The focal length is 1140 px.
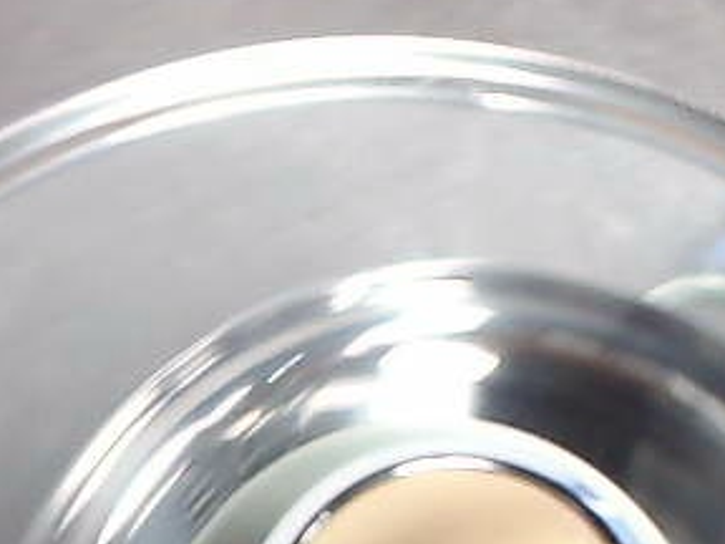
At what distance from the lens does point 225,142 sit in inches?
21.54

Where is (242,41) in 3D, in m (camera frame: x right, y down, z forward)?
(-0.063, -0.123, 0.634)

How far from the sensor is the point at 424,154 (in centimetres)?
55.2

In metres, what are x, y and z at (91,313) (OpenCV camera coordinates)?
(-0.112, 0.018, 0.485)

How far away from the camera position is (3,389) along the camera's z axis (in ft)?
1.534

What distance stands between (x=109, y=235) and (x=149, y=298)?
39mm

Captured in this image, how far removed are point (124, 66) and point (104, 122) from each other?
0.398 m

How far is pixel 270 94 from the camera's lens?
0.813ft

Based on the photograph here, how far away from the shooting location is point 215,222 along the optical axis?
51.4cm

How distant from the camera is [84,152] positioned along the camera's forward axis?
0.810 ft

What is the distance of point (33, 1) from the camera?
0.655m

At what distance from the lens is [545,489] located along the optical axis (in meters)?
0.117

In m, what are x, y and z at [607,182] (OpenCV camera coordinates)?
(0.117, -0.043, 0.543)

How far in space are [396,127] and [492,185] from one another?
0.057 metres

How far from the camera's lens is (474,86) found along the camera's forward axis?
26.0 cm
